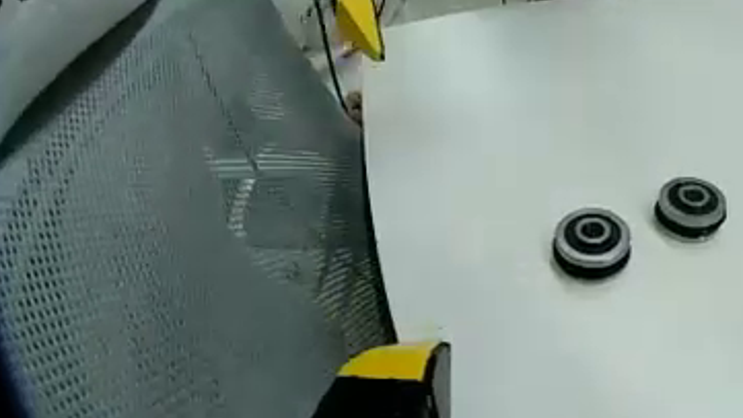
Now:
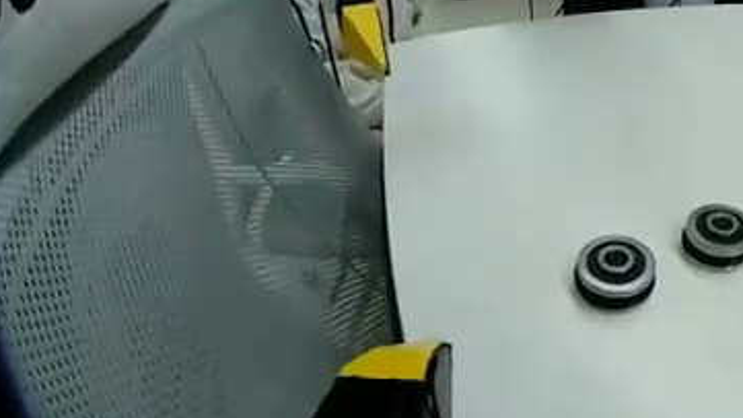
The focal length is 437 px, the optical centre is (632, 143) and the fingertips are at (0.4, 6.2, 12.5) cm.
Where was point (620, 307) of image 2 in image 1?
[597, 276]
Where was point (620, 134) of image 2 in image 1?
[595, 113]
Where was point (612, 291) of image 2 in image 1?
[589, 261]
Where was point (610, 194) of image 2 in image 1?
[583, 172]
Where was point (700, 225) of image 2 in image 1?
[672, 197]
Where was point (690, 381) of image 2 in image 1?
[667, 349]
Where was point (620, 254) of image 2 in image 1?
[596, 225]
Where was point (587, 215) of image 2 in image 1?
[563, 192]
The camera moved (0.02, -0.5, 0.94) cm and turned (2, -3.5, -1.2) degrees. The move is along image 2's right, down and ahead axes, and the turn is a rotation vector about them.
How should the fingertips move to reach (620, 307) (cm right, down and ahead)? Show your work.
Match in image 1: (597, 276)
Lens distortion: too large to triangulate
Depth ≈ 21.2 cm
Right of the camera ≈ -0.6 cm
Down from the camera ≈ 8.4 cm
From the fingertips = (right, down, depth) - fingertips = (-0.6, 8.4, 21.2) - (0.4, 6.2, 12.5) = (-1.0, 2.2, 8.7) cm
If I closed now, would that point be between the fingertips? no
